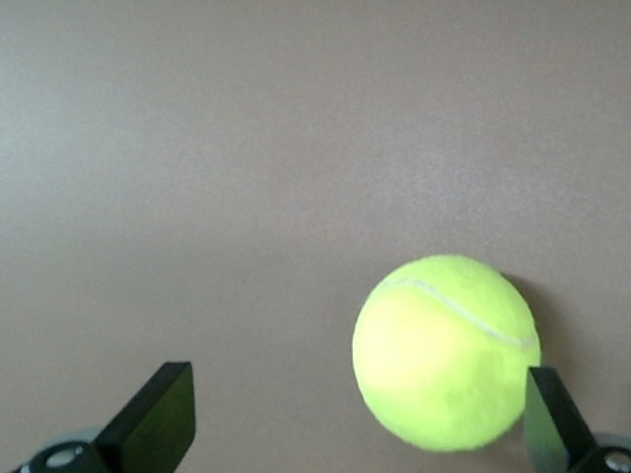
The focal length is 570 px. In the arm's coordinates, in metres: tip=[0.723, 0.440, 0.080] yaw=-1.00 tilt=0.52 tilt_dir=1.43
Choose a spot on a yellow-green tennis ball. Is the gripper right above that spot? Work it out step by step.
Yellow-green tennis ball: pixel (445, 336)
Going straight down, the gripper lands at: (397, 370)
Offset right in the image ≈ 0.016 m
Offset up in the image ≈ 0.011 m
Image right, in the arm's axes = (cos(yaw), sin(yaw)) = (cos(-1.00), sin(-1.00)) = (0.540, -0.841)
Image up, in the arm's axes = (-sin(yaw), cos(yaw)) = (0.841, 0.540)
Move = offset right · image right + offset up · image up = 0.016 · (0.540, -0.841) + 0.011 · (0.841, 0.540) = (0.018, -0.008) m
New position = tip + move = (0.723, 0.440) + (0.018, -0.008) = (0.741, 0.432) m
Length of the move = √(0.018² + (-0.008)²) = 0.01970 m
Lined up (within 0.02 m)? 0.01970 < 0.02, so yes
